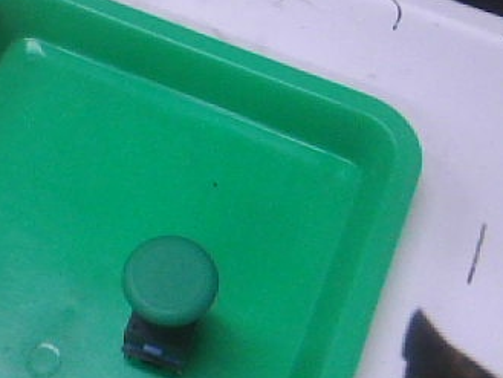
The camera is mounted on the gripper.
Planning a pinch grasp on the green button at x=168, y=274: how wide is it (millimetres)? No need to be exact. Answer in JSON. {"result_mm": 36}
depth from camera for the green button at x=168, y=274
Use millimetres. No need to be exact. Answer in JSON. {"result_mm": 295}
